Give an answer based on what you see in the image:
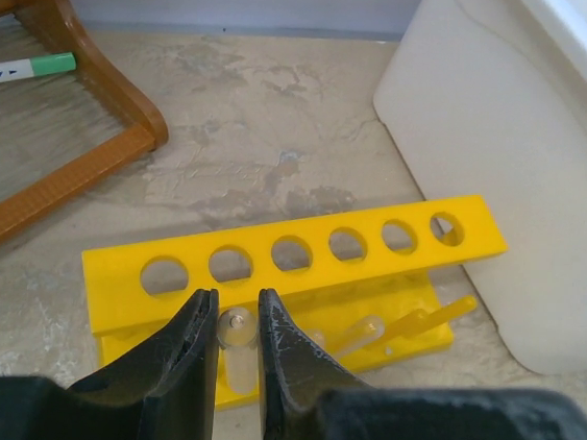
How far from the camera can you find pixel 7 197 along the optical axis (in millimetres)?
263

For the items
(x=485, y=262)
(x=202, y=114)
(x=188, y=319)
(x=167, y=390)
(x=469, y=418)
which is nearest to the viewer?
(x=469, y=418)

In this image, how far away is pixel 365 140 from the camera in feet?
1.327

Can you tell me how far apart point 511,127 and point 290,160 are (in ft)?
0.527

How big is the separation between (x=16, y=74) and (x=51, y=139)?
5.5cm

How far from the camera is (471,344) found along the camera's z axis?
0.337 m

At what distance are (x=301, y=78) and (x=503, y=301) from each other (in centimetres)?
25.3

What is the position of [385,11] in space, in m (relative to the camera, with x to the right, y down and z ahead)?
(0.096, -0.220, 0.484)

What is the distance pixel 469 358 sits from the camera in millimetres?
331

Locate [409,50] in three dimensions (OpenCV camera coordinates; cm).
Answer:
(9.1, -13.4, 36.2)

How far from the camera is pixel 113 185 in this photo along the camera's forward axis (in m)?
0.314

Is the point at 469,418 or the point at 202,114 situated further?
the point at 202,114

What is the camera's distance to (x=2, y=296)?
25.8 cm

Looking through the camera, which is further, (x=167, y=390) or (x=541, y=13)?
(x=541, y=13)

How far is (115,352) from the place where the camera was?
9.84 inches

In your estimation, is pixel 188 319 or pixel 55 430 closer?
pixel 55 430

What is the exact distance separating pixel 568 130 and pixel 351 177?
16.2 cm

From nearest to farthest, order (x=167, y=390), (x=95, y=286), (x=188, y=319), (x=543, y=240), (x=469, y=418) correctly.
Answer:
1. (x=469, y=418)
2. (x=167, y=390)
3. (x=188, y=319)
4. (x=95, y=286)
5. (x=543, y=240)

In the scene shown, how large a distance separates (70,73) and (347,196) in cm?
23.9

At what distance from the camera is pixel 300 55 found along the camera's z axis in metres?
0.433

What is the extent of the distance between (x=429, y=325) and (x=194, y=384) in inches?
9.06

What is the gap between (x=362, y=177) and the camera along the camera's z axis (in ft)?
1.256

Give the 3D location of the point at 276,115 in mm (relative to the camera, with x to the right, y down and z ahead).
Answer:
(-15, -90, 389)
